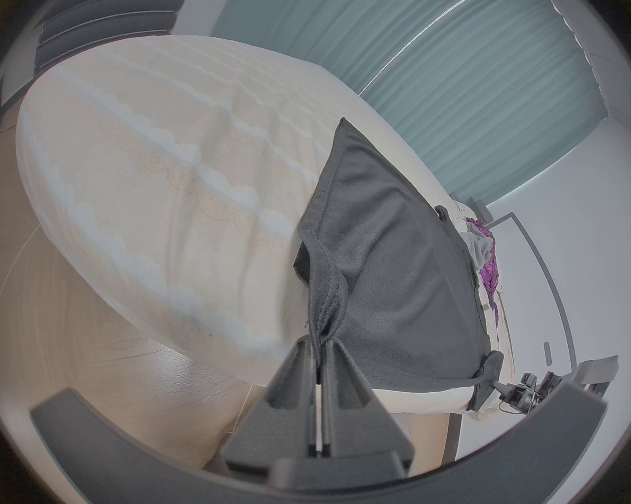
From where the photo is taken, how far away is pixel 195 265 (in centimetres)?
8.6

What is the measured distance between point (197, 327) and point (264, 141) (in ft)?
0.536

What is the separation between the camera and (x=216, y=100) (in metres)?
0.137

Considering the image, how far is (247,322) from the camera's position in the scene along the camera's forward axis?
0.094 m

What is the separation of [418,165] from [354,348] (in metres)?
0.986

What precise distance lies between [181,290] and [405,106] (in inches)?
71.38

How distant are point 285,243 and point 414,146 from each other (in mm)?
1820

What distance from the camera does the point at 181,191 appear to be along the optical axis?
9.1 cm

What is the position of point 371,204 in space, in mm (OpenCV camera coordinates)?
(65, -56, 201)

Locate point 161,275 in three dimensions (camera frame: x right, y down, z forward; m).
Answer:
(-0.081, 0.013, 0.077)

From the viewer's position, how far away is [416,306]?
0.178 m

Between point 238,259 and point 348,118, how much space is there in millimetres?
458

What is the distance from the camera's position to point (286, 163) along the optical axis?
160 mm

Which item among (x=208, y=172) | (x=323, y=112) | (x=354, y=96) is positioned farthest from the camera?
(x=354, y=96)

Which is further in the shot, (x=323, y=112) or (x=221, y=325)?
(x=323, y=112)

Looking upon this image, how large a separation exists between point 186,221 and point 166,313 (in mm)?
52

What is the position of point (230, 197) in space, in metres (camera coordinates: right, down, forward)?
(-0.057, -0.036, 0.111)

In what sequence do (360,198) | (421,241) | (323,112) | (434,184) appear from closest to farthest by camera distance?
1. (360,198)
2. (421,241)
3. (323,112)
4. (434,184)

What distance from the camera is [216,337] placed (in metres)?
0.089

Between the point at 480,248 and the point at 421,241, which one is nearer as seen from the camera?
the point at 421,241

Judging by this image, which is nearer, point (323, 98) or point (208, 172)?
point (208, 172)

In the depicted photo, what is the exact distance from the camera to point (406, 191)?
296 mm

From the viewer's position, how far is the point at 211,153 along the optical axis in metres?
0.113
